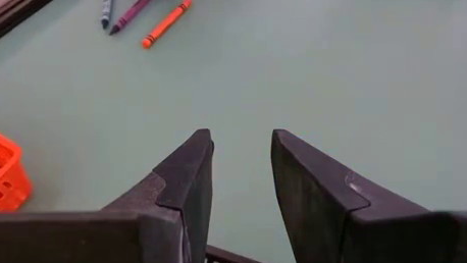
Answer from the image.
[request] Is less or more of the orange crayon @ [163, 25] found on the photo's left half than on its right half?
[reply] More.
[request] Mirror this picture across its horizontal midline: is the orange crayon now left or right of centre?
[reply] Left.
